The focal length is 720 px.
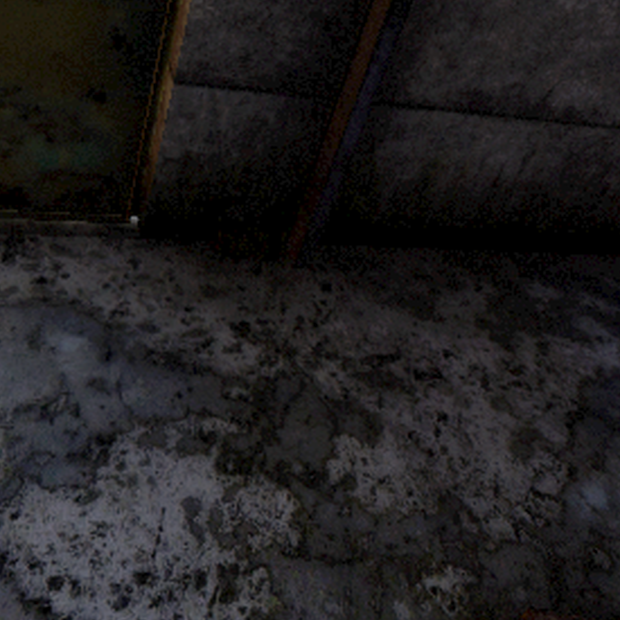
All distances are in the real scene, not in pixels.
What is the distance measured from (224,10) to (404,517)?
9.00 feet

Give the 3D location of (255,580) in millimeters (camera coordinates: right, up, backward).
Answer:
(-256, -1114, -3390)

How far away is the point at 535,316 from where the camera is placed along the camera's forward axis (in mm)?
5369

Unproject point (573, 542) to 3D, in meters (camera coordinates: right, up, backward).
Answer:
(1.29, -1.10, -4.09)

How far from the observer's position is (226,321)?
14.4ft

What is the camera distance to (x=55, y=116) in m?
4.05

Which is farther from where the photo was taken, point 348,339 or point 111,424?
point 348,339

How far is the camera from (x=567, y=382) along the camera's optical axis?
4962 mm

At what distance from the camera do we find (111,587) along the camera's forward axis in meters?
3.16

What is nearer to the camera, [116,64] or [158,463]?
[158,463]

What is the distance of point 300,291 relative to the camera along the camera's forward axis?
4793mm

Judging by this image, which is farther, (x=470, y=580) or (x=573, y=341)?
(x=573, y=341)

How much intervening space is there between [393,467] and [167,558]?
50.6 inches

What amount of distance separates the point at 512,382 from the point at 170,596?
2525 mm

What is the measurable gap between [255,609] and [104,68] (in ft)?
9.30

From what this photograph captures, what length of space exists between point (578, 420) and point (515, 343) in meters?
0.60

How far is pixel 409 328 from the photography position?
4865 millimetres

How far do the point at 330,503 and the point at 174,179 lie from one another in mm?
2048

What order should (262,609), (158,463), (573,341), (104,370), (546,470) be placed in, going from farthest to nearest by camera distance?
(573,341), (546,470), (104,370), (158,463), (262,609)

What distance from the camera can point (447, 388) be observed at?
458 centimetres

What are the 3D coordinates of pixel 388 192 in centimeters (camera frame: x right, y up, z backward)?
(53, 84, -503)

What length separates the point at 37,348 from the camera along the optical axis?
12.6 ft

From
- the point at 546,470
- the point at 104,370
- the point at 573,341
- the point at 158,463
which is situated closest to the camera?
the point at 158,463
